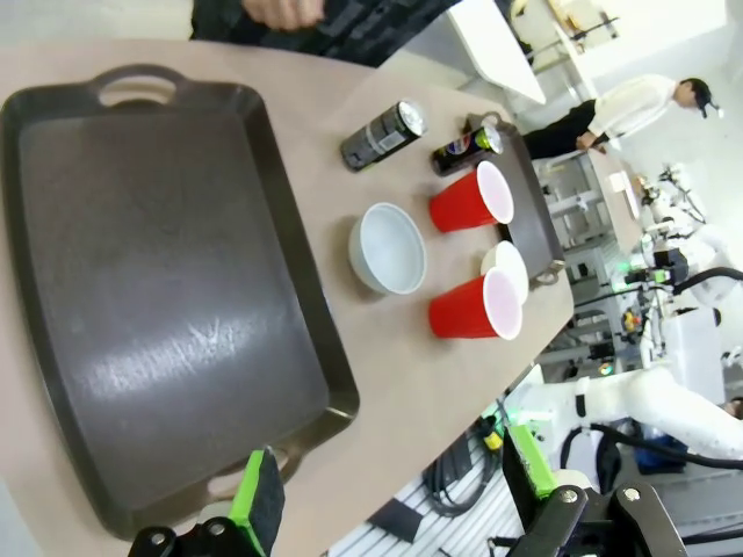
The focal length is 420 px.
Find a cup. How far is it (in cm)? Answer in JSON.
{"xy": [478, 200], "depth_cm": 56.9}
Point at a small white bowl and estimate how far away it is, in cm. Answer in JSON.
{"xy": [386, 246], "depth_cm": 55.8}
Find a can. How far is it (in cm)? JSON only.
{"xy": [398, 127], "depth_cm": 49.2}
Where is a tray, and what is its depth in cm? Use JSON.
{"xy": [184, 335], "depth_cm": 36.3}
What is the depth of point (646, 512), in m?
0.070
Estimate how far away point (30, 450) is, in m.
0.237
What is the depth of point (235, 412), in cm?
38.3
